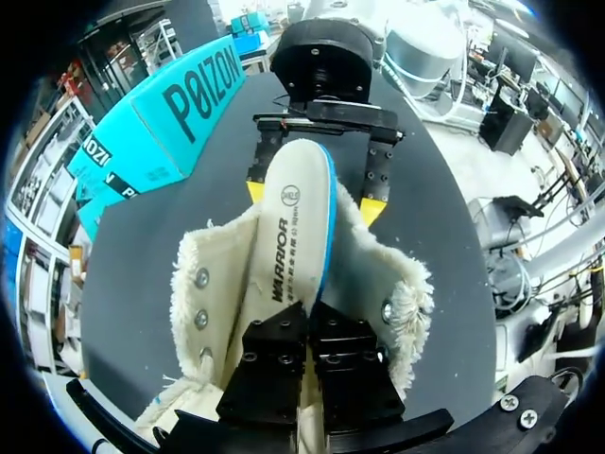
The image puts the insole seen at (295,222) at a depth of 106 millimetres.
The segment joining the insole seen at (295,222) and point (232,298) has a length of 56 millimetres.
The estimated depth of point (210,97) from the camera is 275 millimetres.
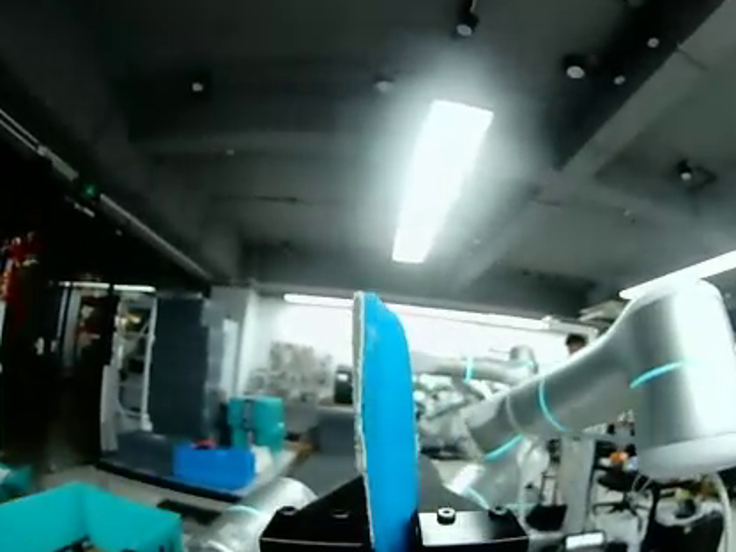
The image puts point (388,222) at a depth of 4216 millimetres.
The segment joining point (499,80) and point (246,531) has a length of 2652 millimetres.
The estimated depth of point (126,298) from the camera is 4217 millimetres.
